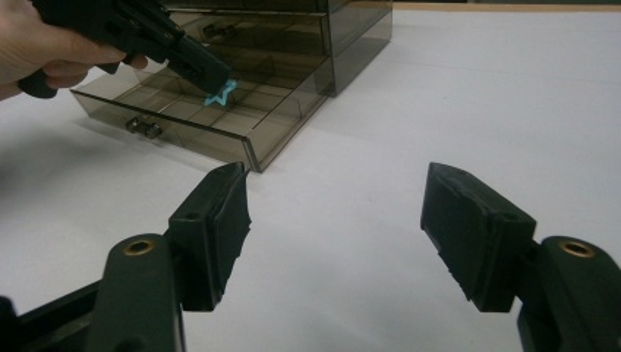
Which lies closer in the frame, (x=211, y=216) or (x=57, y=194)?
(x=211, y=216)

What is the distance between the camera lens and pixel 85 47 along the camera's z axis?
210 mm

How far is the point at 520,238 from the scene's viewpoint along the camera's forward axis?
7.0cm

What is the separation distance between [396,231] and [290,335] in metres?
0.076

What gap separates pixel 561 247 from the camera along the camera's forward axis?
0.065 metres

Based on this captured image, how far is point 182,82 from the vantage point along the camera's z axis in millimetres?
326

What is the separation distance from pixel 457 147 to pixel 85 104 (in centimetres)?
33.3

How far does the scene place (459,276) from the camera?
0.277 feet

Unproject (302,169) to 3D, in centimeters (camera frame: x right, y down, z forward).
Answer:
(-0.5, -0.4, 21.8)

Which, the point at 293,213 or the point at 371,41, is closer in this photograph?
the point at 293,213

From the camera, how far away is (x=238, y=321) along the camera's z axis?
0.147 metres

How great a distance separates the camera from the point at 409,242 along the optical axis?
166 millimetres

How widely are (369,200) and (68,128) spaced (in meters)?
0.300

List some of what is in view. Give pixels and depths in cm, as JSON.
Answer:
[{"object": "small light-blue star", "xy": [224, 93], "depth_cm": 24.5}, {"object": "drawer", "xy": [182, 128], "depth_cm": 23.5}]

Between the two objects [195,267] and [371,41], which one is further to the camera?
[371,41]

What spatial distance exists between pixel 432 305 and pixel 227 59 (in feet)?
0.935

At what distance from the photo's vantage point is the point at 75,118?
12.64 inches

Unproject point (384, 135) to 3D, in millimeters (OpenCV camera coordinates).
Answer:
(55, -29, 233)
